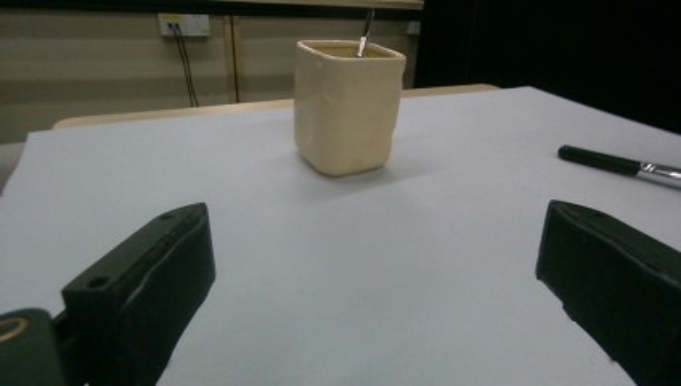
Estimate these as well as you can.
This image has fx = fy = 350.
grip width for the cup (centimeters)	9.7
range the cup located at column 346, row 110 to the brush located at column 617, row 163 (centimeters)	32.0
farther item, the brush vs the cup	brush
